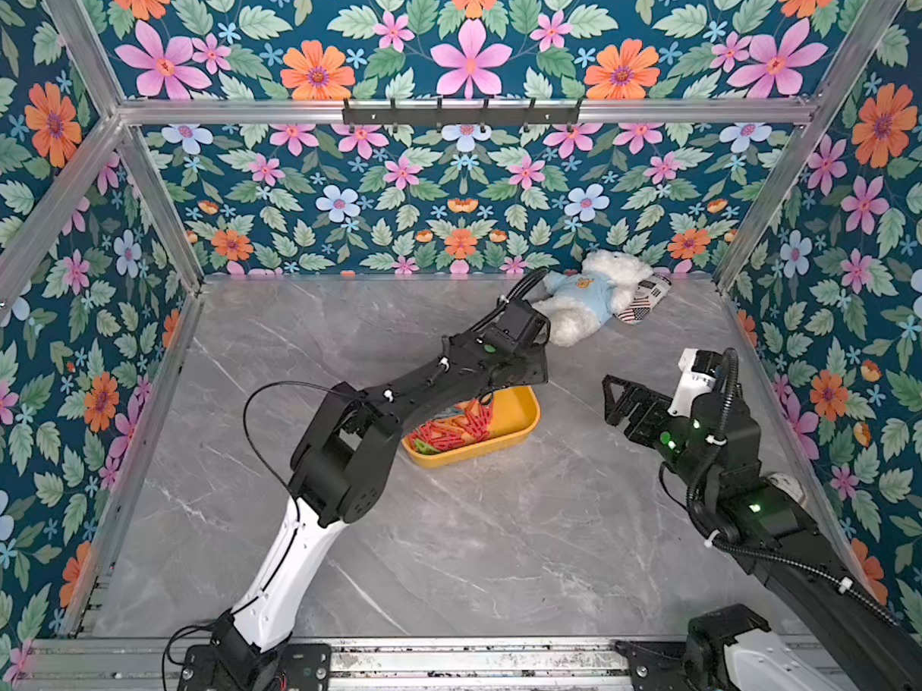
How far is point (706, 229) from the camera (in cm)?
116.5
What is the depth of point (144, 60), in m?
0.89
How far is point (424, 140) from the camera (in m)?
1.02
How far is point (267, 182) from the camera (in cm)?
107.9
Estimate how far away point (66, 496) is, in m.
0.86
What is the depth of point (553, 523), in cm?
89.0
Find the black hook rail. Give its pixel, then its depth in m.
(357, 114), 0.934 m
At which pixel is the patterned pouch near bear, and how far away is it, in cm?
(649, 290), 115.9 cm
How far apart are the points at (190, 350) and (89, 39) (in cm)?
55.5
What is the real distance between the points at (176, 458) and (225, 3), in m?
0.73
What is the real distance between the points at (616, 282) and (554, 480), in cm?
41.9
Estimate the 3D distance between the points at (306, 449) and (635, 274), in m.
0.78
